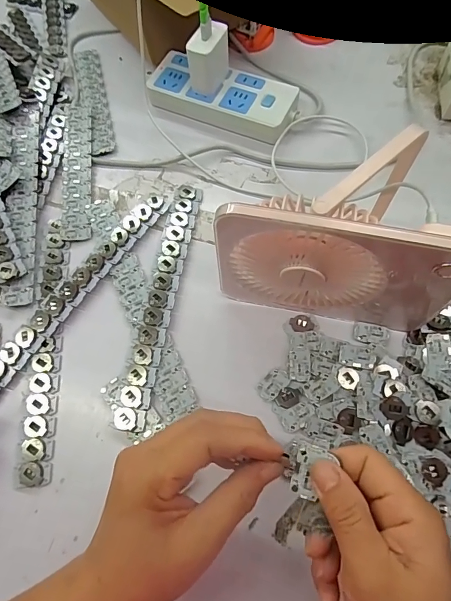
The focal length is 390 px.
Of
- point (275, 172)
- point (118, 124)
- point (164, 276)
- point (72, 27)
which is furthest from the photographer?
point (72, 27)

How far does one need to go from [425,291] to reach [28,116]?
1.494 feet

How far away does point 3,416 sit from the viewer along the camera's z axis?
13.02 inches

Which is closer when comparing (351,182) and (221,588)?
(351,182)

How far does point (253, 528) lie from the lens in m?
0.29

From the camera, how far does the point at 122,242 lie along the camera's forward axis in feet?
1.26

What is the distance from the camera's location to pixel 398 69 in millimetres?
476

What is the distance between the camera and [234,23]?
488 mm

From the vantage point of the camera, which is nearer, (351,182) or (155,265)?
(351,182)

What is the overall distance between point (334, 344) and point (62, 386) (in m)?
0.24

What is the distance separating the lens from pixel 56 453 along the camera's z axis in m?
0.32

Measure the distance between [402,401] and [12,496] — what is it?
31.6 centimetres

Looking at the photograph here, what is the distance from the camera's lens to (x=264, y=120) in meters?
0.42

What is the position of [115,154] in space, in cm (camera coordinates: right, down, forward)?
(-12.6, -16.7, 44.0)

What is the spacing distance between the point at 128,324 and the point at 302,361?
159 mm

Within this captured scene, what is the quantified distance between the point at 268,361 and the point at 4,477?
9.22 inches

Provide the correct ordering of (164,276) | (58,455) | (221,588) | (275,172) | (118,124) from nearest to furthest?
1. (221,588)
2. (58,455)
3. (164,276)
4. (275,172)
5. (118,124)

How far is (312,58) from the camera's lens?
1.600ft

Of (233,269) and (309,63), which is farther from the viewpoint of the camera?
(309,63)

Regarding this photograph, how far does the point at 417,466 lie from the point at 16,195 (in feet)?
1.46

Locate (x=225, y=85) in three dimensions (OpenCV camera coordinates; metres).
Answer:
(0.000, -0.246, 0.441)

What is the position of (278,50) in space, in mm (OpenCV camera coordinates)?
(68, -321, 495)

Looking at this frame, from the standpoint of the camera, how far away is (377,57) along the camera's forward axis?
486 mm
